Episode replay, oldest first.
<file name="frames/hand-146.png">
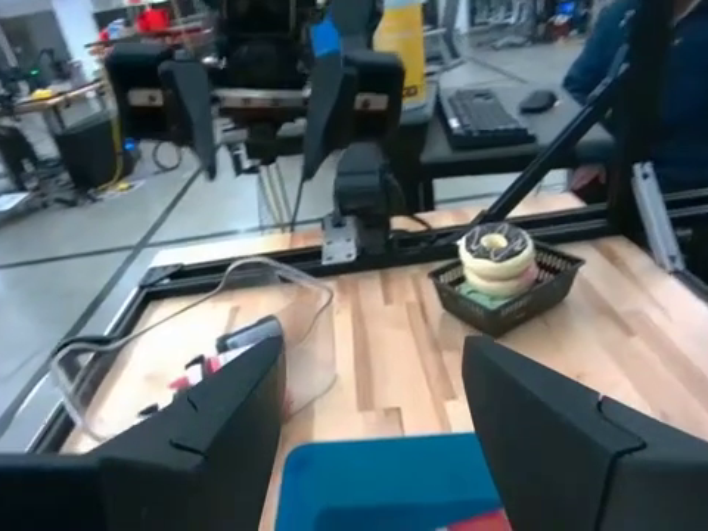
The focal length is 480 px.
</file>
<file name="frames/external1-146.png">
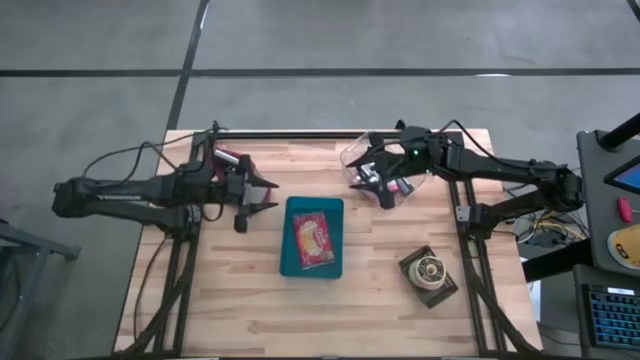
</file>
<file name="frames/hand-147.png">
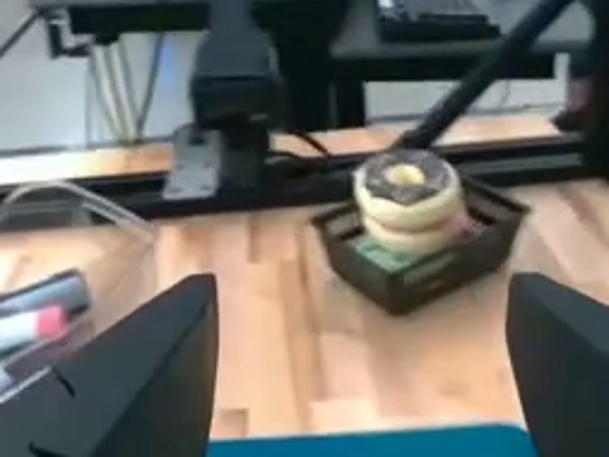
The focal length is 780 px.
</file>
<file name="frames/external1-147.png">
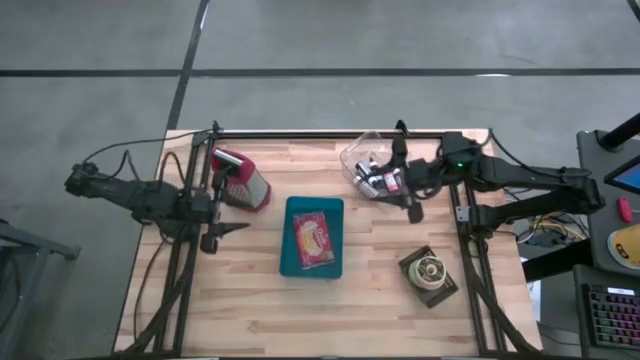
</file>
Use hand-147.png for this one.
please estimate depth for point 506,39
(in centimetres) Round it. 72
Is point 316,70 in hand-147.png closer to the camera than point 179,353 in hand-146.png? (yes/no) no
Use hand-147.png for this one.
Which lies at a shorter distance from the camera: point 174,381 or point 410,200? point 174,381
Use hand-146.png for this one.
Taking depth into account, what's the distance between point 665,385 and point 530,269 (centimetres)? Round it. 17
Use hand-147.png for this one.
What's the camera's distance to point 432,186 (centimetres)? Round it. 61
